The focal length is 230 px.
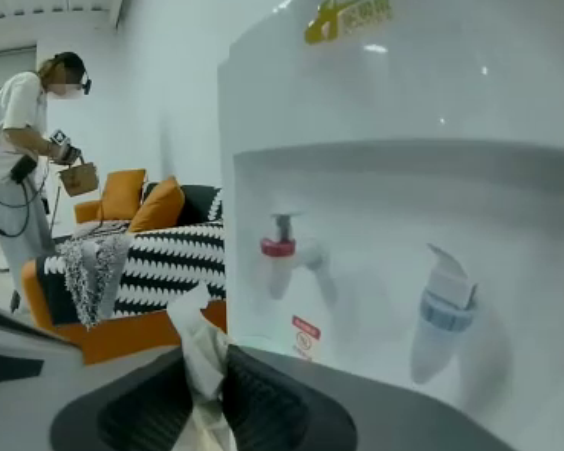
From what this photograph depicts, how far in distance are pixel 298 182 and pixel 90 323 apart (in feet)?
1.774

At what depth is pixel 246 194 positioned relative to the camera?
217 millimetres

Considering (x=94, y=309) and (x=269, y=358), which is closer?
(x=269, y=358)

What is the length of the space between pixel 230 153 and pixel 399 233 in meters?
0.151

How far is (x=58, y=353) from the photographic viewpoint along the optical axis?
0.078 metres

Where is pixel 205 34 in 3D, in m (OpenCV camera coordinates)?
(-0.258, -0.782, 0.751)

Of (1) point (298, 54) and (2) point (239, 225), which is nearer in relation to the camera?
(1) point (298, 54)

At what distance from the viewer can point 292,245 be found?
0.162 meters

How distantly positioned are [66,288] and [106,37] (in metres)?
3.060

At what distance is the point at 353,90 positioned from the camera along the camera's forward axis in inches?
4.32

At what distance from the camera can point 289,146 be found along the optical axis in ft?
0.491

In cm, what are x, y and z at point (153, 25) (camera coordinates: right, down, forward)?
(-76.9, -139.9, 112.4)

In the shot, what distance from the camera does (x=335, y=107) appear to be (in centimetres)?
12.0

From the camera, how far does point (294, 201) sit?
7.90 inches

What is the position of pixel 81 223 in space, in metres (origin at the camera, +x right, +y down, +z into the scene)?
(-1.581, -0.023, 1.398)

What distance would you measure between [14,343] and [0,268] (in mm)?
3040

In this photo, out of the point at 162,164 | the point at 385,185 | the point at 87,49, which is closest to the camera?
the point at 385,185

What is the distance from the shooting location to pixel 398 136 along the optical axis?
10.3 centimetres

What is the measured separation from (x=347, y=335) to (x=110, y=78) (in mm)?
3013

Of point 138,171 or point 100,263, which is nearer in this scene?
point 100,263

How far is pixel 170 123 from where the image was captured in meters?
1.159

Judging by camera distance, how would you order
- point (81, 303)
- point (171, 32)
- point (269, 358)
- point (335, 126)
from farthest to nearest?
point (171, 32), point (81, 303), point (335, 126), point (269, 358)

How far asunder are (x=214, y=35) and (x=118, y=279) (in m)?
0.910
